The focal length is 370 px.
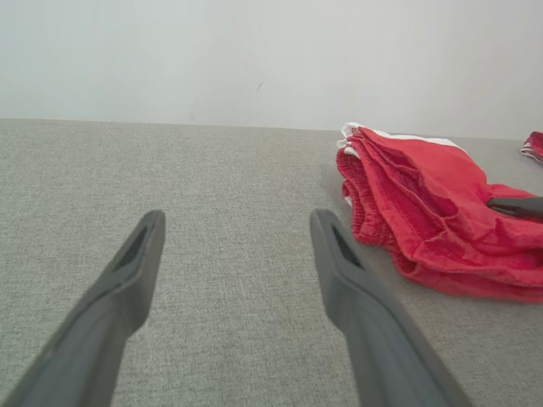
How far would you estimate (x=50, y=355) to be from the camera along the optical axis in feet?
0.19

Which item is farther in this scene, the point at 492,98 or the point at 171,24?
the point at 492,98

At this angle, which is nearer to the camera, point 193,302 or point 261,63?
point 193,302

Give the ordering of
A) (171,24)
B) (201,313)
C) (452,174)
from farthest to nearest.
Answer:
(171,24)
(452,174)
(201,313)

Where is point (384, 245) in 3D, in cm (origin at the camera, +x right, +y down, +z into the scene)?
(7.7, 2.9, 26.3)

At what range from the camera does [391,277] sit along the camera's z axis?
0.815ft

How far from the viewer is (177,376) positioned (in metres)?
0.17

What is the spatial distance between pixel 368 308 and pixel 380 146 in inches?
8.36

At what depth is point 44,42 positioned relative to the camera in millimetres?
487

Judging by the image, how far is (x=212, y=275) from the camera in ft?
0.71

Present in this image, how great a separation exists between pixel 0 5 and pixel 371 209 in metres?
0.56

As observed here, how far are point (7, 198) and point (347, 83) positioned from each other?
0.56 m

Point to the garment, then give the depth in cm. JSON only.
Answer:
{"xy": [450, 218], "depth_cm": 23.3}

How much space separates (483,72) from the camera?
0.70 m

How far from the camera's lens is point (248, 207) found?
0.28 meters

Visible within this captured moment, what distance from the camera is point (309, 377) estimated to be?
18.3 centimetres

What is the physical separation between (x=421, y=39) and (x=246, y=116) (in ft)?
1.08

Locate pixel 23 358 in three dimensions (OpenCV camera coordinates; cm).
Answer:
(-11.4, 7.2, 15.7)
